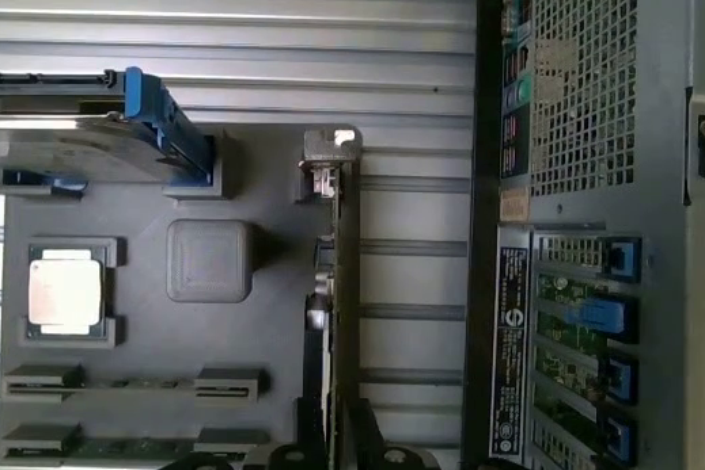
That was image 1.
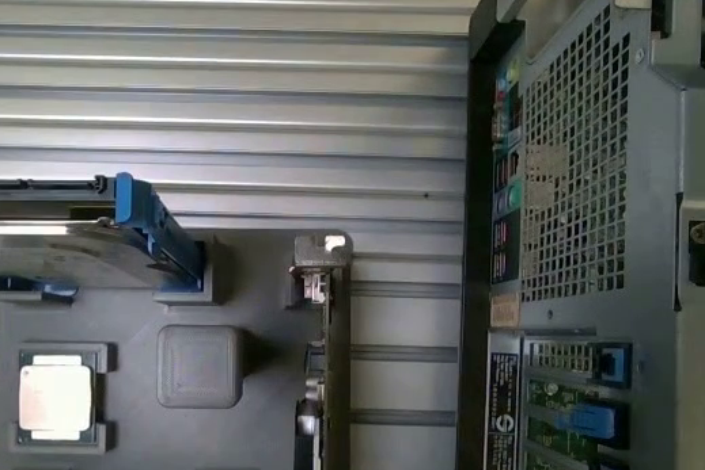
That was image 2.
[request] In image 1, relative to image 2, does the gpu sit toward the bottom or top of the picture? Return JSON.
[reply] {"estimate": "top"}
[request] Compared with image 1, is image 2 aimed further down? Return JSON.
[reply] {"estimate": "no"}
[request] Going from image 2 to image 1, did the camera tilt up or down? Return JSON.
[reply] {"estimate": "down"}
